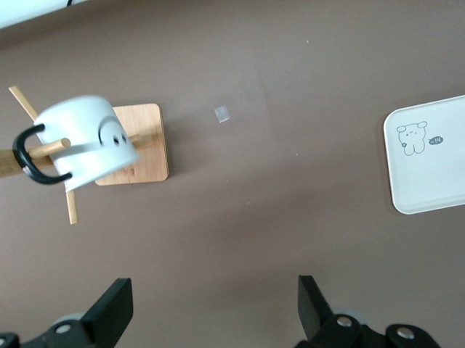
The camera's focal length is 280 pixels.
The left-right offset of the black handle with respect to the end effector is 202 millimetres left.
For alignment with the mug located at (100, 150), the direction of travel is left.
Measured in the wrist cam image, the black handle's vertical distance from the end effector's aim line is 70 millimetres up.
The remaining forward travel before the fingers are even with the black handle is 122 millimetres.
